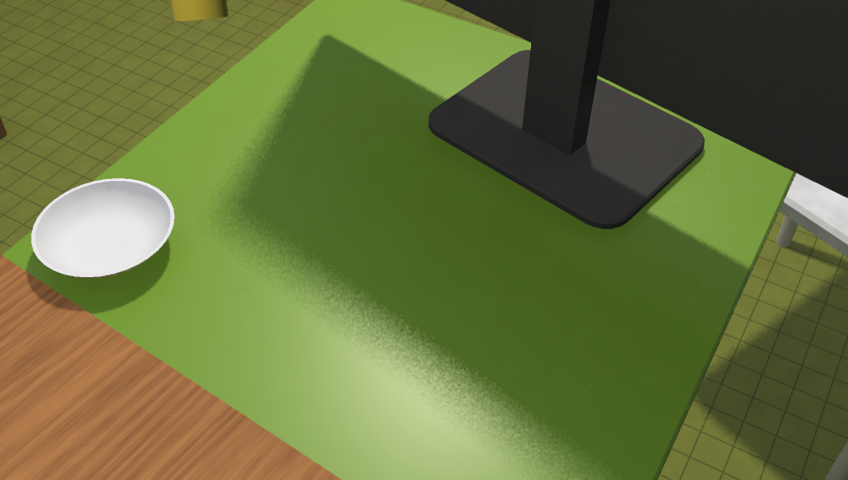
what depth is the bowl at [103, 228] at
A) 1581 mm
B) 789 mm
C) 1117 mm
B) 789 mm
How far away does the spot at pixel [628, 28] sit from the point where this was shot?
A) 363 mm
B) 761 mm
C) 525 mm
B) 761 mm
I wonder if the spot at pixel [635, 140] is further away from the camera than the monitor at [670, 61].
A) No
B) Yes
B) Yes
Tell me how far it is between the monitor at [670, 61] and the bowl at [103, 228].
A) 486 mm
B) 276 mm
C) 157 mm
A) 486 mm
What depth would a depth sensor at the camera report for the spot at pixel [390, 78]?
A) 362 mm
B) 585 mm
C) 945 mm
C) 945 mm
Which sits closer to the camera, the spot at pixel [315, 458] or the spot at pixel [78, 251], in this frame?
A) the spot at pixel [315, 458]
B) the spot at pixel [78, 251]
A) the spot at pixel [315, 458]
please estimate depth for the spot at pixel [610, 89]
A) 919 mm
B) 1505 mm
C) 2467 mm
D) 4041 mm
A) 919 mm
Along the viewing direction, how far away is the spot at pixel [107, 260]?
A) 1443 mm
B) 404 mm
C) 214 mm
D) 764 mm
D) 764 mm
